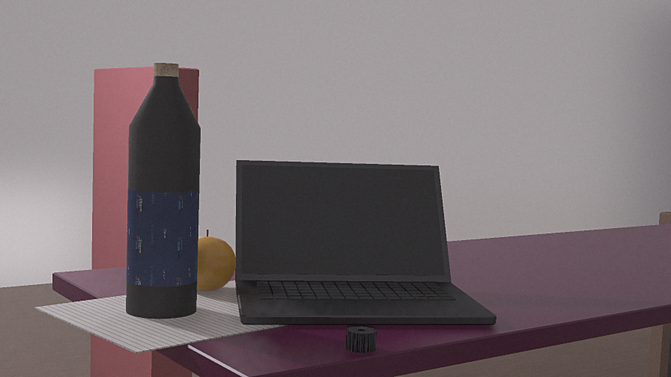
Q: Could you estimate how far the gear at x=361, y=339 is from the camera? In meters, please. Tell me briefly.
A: I'd say 0.94 meters.
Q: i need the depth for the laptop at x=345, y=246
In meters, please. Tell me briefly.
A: Its depth is about 1.29 meters.
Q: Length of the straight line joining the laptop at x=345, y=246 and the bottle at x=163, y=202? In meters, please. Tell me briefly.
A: My estimate is 0.34 meters.
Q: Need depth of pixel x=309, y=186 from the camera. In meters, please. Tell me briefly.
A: It's roughly 1.33 meters from the lens.
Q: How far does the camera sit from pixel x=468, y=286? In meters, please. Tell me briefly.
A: Around 1.34 meters.
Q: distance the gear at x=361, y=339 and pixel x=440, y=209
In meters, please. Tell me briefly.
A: Roughly 0.45 meters.
